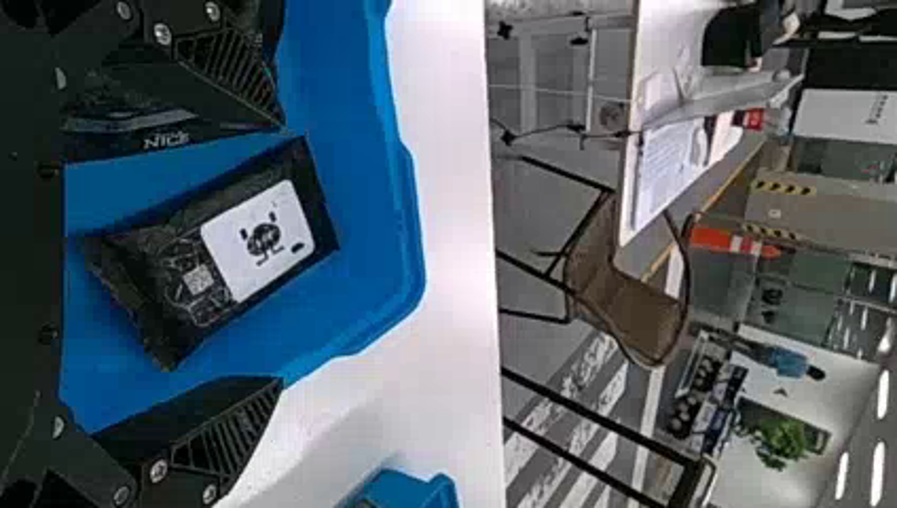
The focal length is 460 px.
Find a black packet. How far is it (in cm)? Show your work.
Location: (195, 265)
Endpoints: (123, 306), (324, 211)
Size in pixels = sqrt((324 - 123)^2 + (306 - 211)^2) = 222 px
True size ≈ 13.3 cm
Distance = focal length * true size / size in pixels = 460 * 13.3 / 222 = 27.6 cm
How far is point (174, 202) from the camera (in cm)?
26.5
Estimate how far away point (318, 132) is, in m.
0.32
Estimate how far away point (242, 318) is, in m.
0.31
